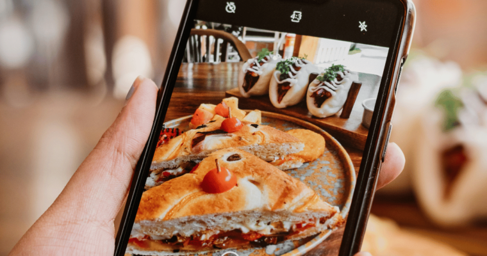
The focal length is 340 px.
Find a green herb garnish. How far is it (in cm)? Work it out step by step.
Location: (449, 108)
Edge pixels: (446, 89), (452, 128)
Size in the image = sqrt((452 - 446)^2 + (128 - 89)^2) = 39 px
Real size ≈ 3.0 cm
Distance = focal length * real size / size in the image = 340 * 3.0 / 39 = 26.2 cm
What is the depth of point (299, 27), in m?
0.148
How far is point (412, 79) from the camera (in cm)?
27.3
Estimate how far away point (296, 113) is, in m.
0.150
